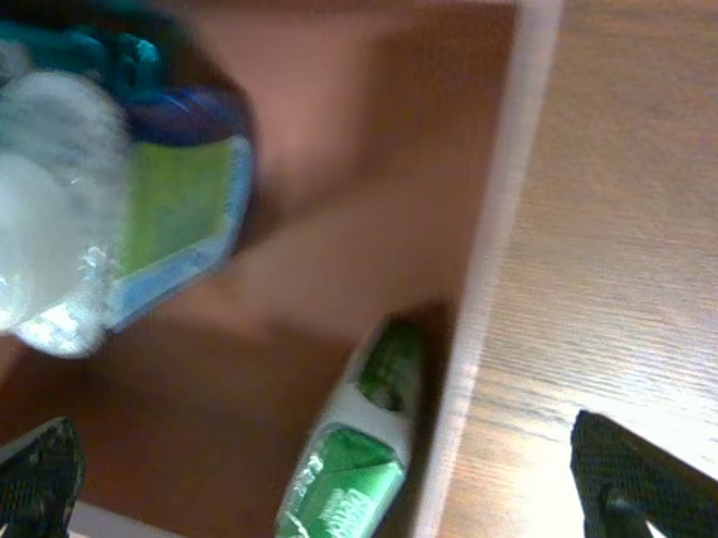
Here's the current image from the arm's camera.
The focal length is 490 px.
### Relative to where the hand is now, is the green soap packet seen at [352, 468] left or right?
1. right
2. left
1.

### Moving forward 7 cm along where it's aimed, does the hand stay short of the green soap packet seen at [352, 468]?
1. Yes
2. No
2.

